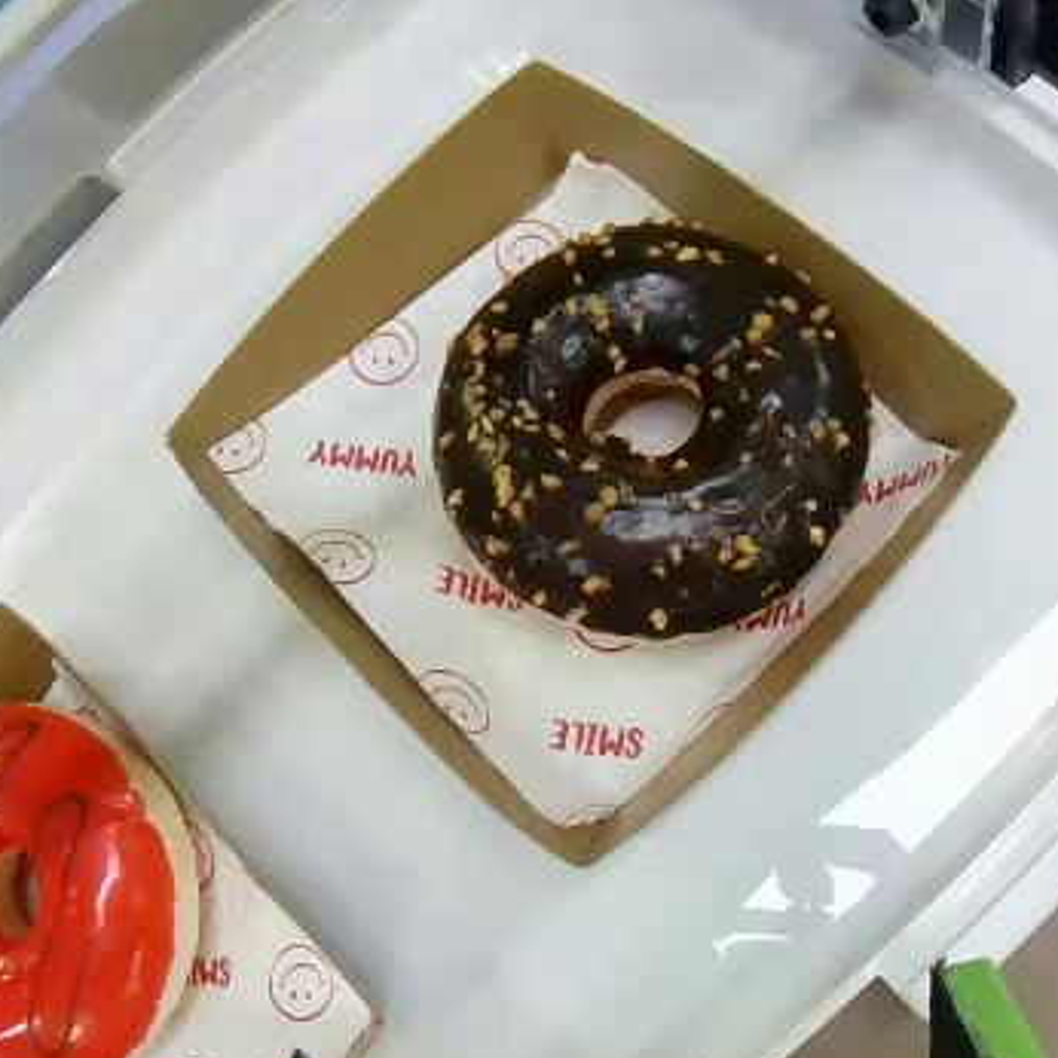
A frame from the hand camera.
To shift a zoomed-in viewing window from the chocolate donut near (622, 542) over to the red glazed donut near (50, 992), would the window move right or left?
left
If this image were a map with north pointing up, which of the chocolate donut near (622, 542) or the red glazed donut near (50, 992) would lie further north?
the chocolate donut
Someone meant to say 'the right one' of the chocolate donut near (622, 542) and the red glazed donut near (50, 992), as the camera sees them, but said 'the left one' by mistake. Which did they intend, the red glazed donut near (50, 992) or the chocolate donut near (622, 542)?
the chocolate donut
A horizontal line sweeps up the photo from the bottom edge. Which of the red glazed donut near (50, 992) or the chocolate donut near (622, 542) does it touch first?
the red glazed donut
